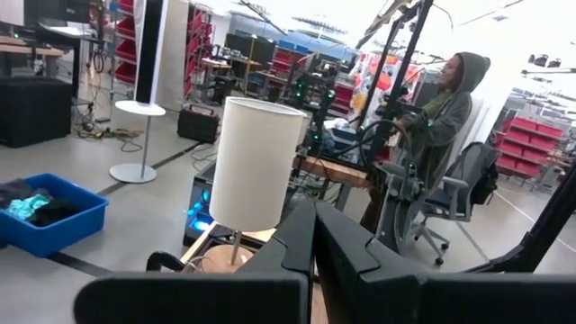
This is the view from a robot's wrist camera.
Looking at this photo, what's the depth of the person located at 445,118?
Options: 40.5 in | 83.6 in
83.6 in
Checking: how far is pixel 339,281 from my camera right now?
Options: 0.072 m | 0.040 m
0.072 m
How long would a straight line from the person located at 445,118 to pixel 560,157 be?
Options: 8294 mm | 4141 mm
4141 mm
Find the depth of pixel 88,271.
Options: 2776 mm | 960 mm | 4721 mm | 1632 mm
1632 mm
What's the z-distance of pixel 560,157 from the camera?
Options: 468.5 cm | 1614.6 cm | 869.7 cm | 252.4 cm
468.5 cm
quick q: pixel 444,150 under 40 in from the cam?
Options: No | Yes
No
